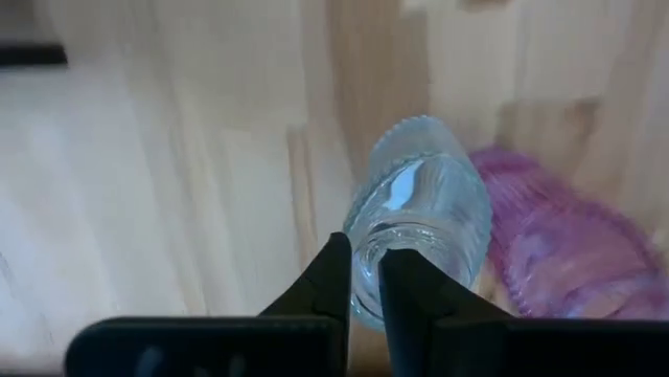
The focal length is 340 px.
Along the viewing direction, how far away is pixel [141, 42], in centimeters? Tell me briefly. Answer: The depth of pixel [141, 42] is 15.8 centimeters.
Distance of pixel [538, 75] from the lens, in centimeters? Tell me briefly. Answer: Pixel [538, 75] lies at roughly 14.8 centimeters from the camera.
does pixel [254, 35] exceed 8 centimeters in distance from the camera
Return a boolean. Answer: true
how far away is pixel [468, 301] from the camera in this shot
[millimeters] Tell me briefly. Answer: The range from the camera to pixel [468, 301] is 64 millimeters.
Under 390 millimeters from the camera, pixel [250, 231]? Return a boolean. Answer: true
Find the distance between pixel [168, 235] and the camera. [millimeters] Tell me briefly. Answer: The z-distance from the camera to pixel [168, 235] is 194 millimeters.
